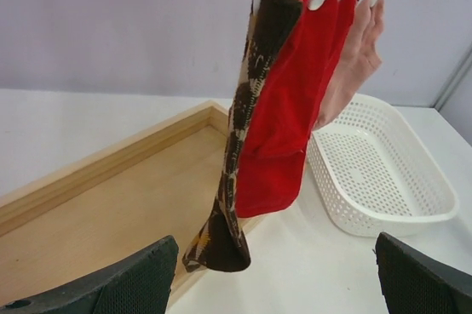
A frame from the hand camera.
[request] Ranking the objects by how close they appear to the image's bottom edge, closest first, does the red sock located at (x=271, y=162) rank above the pale pink sock located at (x=360, y=60)?
[reply] yes
[request] Would the pale pink sock located at (x=360, y=60) survive a crop that discards everything to the right of the gripper?
[reply] no
[request] If image x increased to the left instead, would the x of the pale pink sock located at (x=360, y=60) minus the x of the red sock located at (x=271, y=162) be negative or positive?
[reply] negative
